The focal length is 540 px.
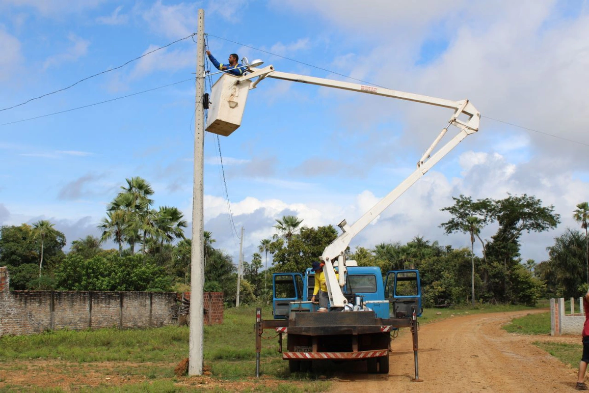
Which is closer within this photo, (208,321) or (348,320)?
(348,320)

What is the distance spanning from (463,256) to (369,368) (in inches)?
1828

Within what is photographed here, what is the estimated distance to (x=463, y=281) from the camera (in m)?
53.3

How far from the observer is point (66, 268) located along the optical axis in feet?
82.9

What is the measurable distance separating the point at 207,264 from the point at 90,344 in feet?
97.8

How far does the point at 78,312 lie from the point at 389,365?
1267cm

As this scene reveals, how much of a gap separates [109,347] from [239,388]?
8.81 m

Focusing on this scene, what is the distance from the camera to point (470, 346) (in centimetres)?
1628

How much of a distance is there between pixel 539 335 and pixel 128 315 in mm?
16068

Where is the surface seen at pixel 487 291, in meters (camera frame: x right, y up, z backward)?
(18.74, -9.24, -52.28)

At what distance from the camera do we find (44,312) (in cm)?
1841

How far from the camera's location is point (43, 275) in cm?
4122

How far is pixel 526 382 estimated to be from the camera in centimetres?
950

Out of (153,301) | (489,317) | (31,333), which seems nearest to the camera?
(31,333)

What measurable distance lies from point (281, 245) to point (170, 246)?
33.3ft

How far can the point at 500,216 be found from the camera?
180 ft

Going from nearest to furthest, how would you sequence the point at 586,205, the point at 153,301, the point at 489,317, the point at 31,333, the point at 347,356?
the point at 347,356 < the point at 31,333 < the point at 153,301 < the point at 489,317 < the point at 586,205

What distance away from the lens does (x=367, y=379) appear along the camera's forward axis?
10266mm

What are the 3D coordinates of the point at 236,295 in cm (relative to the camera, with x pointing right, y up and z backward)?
(-462, -797, -4309)

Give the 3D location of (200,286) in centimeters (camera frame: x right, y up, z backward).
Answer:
(-186, -179, -1066)

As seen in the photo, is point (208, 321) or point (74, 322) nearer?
point (74, 322)

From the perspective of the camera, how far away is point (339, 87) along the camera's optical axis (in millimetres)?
11922

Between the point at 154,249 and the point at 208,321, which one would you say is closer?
the point at 208,321
